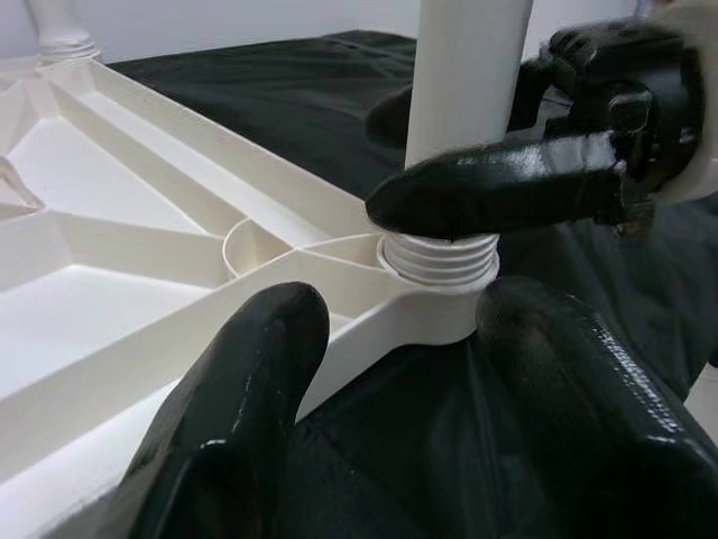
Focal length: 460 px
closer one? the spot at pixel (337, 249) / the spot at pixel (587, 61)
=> spot at pixel (587, 61)
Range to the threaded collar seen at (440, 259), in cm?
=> 16.5
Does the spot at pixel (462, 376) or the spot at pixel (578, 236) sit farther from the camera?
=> spot at pixel (578, 236)
